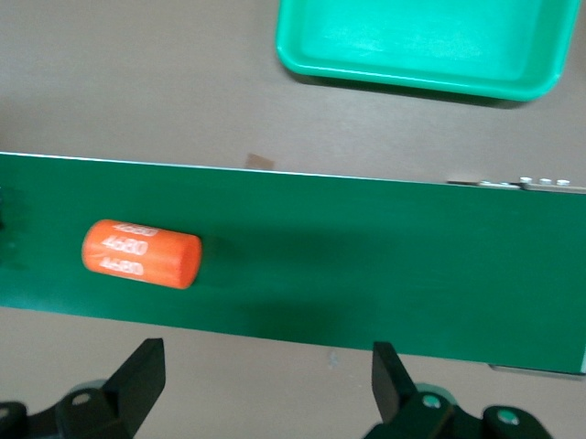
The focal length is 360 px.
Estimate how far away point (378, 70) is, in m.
0.326
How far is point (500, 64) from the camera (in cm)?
32.7
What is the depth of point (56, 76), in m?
0.374
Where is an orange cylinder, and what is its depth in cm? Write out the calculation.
Location: (159, 256)
Edge pixels: (83, 241), (199, 264)
Span in pixels = √((199 - 83)² + (264 - 241)²) = 118 px
Real span ≈ 9.6 cm
Distance = focal length · real span / span in pixels = 360 · 9.6 / 118 = 29.3 cm
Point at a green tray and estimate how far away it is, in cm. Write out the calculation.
Location: (501, 49)
Edge pixels: (276, 50), (567, 50)
Span in pixels = 567 - 276 = 291 px
Real span ≈ 25.0 cm
Distance = focal length · real span / span in pixels = 360 · 25.0 / 291 = 30.9 cm
